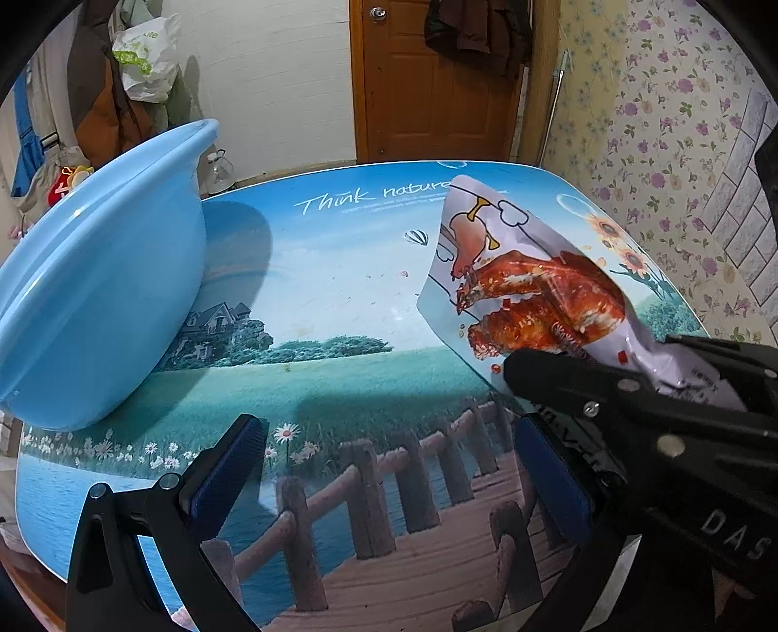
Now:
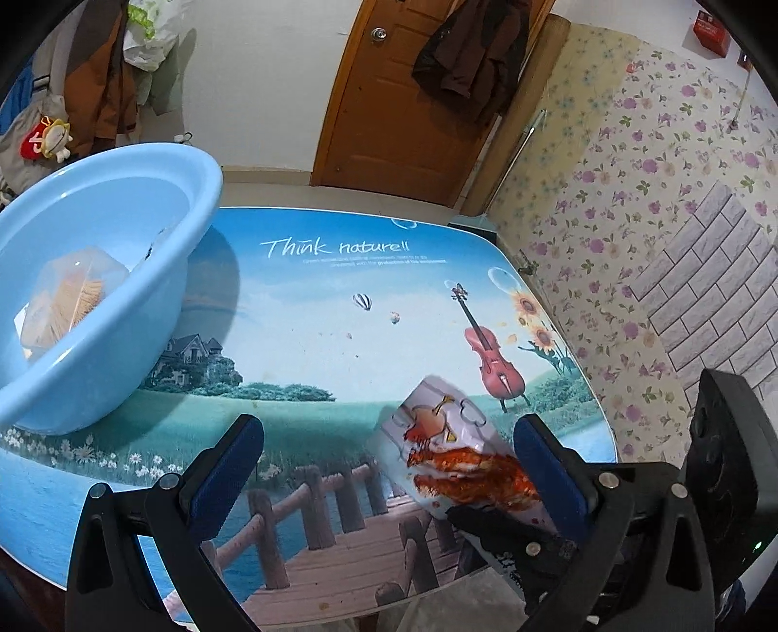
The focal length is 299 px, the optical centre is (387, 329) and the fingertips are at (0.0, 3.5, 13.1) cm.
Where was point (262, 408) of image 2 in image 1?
[296, 371]
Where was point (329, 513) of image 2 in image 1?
[387, 505]
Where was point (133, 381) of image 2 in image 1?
[146, 363]
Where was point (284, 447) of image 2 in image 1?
[324, 418]
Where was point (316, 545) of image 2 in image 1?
[368, 553]
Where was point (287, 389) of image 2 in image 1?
[328, 343]
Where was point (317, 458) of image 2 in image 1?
[370, 428]
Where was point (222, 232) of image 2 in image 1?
[251, 204]
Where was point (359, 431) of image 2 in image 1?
[427, 386]
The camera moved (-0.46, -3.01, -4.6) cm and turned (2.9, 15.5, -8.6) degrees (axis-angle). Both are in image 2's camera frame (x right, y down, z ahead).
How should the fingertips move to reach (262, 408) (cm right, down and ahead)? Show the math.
Match in image 1: (296, 371)
Lens distortion: too large to triangulate
Depth: about 16.1 cm
Right of the camera: about -7.4 cm
Down from the camera: about 4.7 cm
From the fingertips = (right, down, depth) - fingertips = (-7.4, 4.7, 16.1) - (0.0, 3.5, 13.1) = (-7.4, 1.2, 3.0) cm
If I closed now, would that point be between the fingertips? no
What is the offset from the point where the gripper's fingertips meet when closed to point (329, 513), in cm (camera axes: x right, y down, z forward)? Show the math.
Match in image 1: (387, 505)
Lens distortion: too large to triangulate
Depth: about 13.4 cm
Right of the camera: about -3.1 cm
Down from the camera: about 9.7 cm
From the fingertips = (right, down, depth) - fingertips = (-3.1, 9.7, 13.4) - (0.0, 3.5, 13.1) = (-3.1, 6.2, 0.3) cm
If I closed now, would that point be between the fingertips? no
